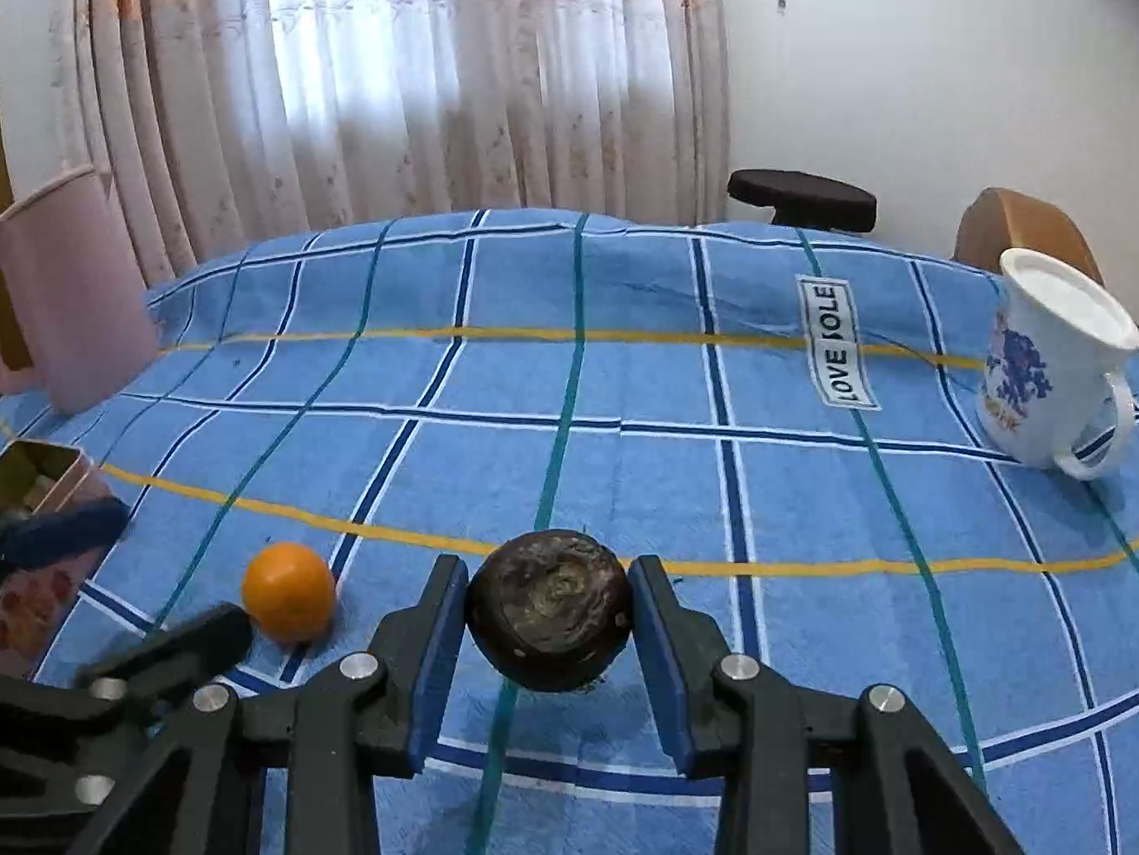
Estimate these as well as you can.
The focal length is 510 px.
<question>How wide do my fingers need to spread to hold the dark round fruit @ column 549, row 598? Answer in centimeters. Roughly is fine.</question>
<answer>4 cm.</answer>
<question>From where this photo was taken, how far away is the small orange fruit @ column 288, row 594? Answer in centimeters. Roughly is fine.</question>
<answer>15 cm.</answer>
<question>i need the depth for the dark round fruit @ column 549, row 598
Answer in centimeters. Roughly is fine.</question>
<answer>11 cm.</answer>
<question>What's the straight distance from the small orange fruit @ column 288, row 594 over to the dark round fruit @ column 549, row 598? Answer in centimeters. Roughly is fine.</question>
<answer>10 cm.</answer>
